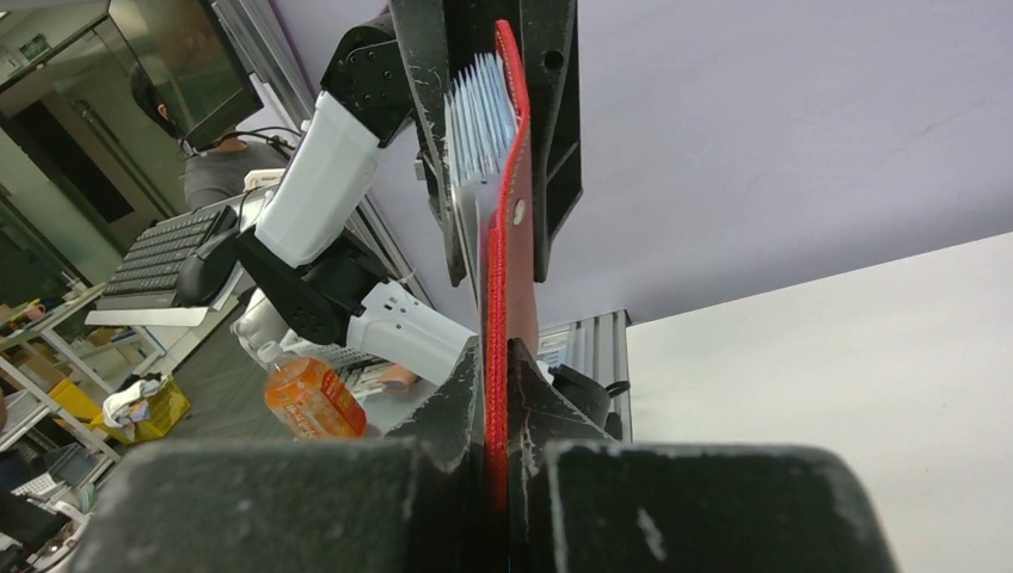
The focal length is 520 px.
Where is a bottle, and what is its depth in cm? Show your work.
Location: (307, 396)
Edges: (281, 421), (333, 369)
Apparent size = √((333 − 281)² + (421 − 369)²) = 74 px
True size ≈ 10.1 cm
Distance from the camera = focal length × true size / apparent size = 520 × 10.1 / 74 = 71.0 cm
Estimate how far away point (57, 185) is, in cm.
425.3
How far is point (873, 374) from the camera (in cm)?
52.6
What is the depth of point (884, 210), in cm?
64.9
